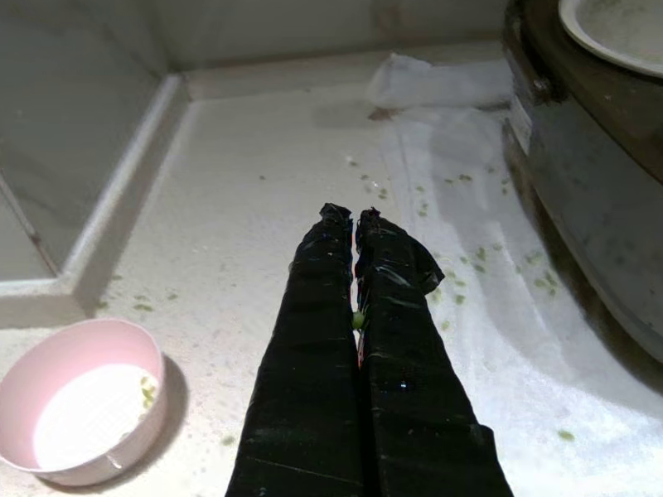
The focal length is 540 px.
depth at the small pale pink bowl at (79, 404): 0.390 metres
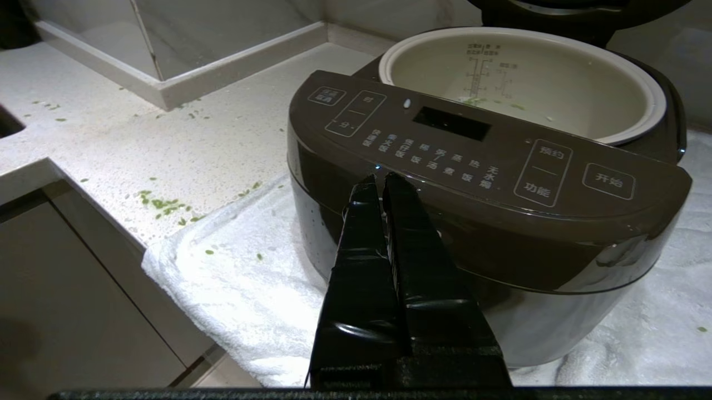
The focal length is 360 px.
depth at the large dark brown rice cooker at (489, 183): 0.175 metres
